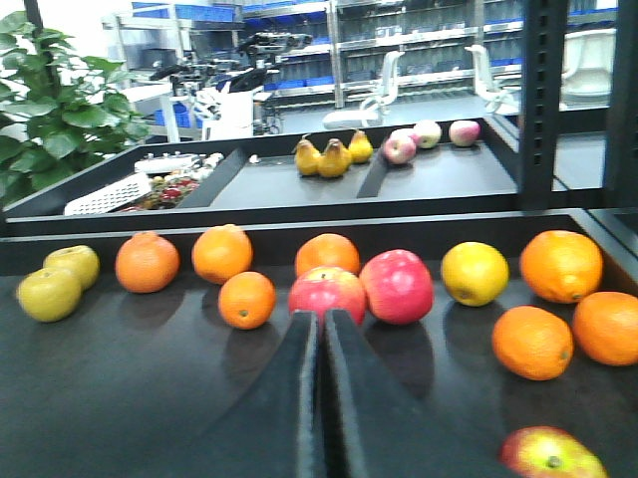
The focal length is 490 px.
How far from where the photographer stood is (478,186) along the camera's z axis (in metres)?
1.010

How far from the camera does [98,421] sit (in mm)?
534

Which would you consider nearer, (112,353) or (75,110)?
(112,353)

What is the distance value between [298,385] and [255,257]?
0.729 metres

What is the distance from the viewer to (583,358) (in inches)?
19.99

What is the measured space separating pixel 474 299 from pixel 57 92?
2396 mm

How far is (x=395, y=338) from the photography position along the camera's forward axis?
593 mm

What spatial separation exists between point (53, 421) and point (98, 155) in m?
2.166

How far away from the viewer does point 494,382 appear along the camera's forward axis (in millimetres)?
502

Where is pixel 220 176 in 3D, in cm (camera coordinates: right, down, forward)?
(-26.3, -13.1, 135.5)

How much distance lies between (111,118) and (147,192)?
4.182ft

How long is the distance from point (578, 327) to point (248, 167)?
1164 millimetres

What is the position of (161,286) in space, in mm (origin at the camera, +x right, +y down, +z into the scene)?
(-252, 101, 807)

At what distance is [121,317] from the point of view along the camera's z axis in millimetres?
747

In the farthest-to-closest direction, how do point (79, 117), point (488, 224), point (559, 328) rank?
point (79, 117) > point (488, 224) > point (559, 328)

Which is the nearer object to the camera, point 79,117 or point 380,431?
point 380,431

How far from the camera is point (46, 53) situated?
236.6 centimetres

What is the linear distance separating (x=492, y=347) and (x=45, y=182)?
2.318 meters

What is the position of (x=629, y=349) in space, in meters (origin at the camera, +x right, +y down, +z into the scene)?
(0.294, 0.117, 0.468)

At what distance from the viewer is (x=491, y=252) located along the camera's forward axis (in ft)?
2.023

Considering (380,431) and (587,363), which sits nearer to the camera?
(380,431)

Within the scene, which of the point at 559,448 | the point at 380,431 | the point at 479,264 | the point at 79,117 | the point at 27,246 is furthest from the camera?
the point at 79,117

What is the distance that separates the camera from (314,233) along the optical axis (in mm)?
775
